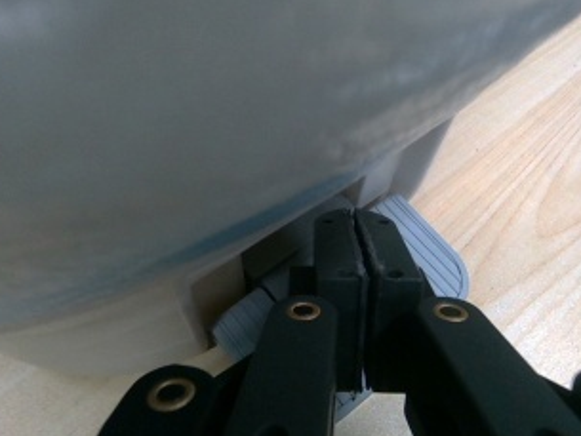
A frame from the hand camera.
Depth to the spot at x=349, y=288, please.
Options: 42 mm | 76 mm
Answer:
76 mm
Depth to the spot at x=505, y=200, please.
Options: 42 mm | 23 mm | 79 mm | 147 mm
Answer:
147 mm
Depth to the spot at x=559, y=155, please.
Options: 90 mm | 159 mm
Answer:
159 mm
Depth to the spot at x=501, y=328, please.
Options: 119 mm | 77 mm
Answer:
119 mm
